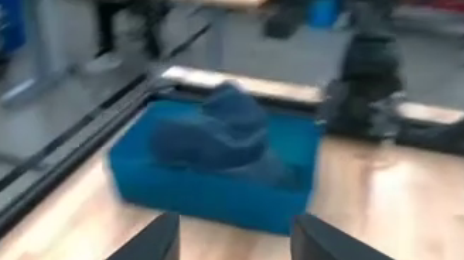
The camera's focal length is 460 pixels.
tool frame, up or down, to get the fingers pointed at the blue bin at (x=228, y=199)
Down
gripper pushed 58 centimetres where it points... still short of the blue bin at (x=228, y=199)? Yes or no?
No
